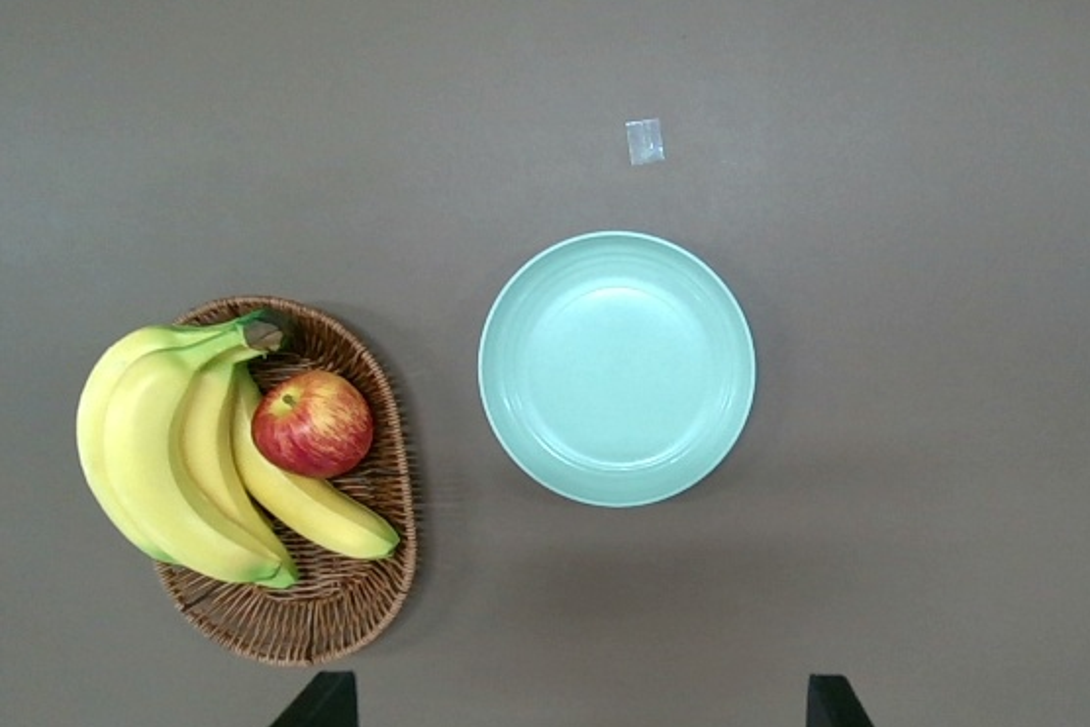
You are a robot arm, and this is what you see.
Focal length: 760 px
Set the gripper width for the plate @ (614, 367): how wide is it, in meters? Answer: 0.20 m
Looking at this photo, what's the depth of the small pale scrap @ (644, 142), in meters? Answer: 0.54 m
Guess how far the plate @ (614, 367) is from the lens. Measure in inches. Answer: 22 in
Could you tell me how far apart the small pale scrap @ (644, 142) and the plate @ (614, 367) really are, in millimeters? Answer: 163 mm
